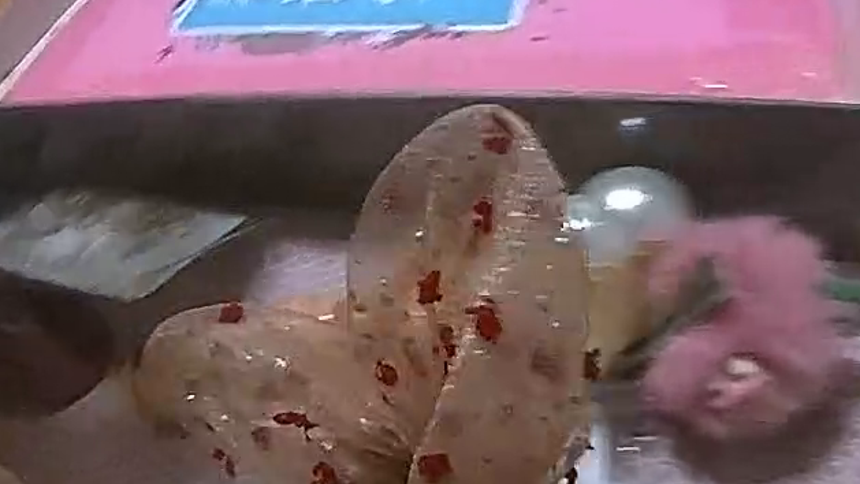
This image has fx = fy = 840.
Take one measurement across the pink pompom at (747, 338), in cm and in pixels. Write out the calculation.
Real size ≈ 3.9 cm
Edges: (747, 218), (747, 438)
Apparent size = 438 - 218 = 220 px
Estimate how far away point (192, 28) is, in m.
0.271
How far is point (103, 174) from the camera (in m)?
0.215
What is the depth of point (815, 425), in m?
0.149
